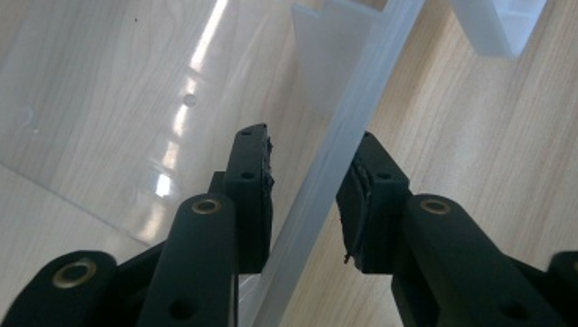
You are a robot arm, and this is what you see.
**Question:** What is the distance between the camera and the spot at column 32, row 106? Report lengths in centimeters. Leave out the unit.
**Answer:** 17.0

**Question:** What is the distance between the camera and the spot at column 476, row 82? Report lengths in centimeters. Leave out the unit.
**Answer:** 15.7

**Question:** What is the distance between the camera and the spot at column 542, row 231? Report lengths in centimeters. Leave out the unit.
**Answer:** 15.1

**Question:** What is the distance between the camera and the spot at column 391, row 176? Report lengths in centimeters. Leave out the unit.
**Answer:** 8.2

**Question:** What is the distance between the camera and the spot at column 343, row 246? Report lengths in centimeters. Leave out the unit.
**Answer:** 15.6

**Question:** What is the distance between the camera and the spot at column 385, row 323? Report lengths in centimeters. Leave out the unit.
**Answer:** 15.3

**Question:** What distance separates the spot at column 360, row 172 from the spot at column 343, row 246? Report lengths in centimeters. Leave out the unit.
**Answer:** 7.8

